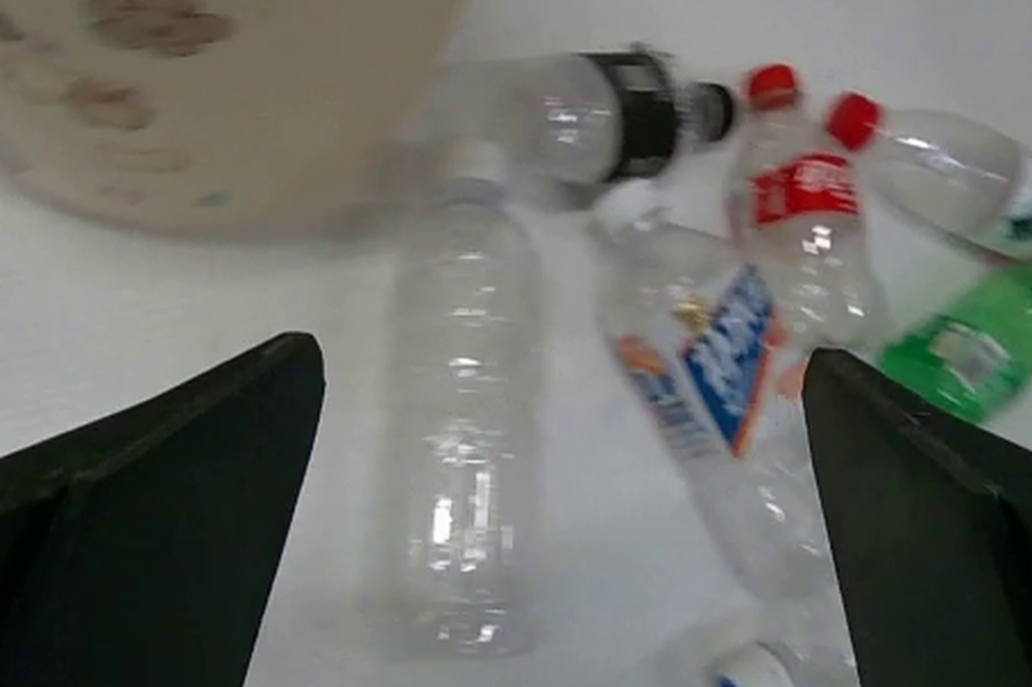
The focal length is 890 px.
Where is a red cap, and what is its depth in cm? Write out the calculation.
Position in the image: (772, 89)
Edge pixels: (746, 90), (800, 82)
Span in the image = √((800 - 746)² + (90 - 82)²) = 55 px
Physical span ≈ 2.9 cm
Distance = focal length · physical span / span in the image = 890 · 2.9 / 55 = 46.9 cm
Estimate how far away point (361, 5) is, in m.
0.24
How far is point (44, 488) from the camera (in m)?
0.08
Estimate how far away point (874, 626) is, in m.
0.11
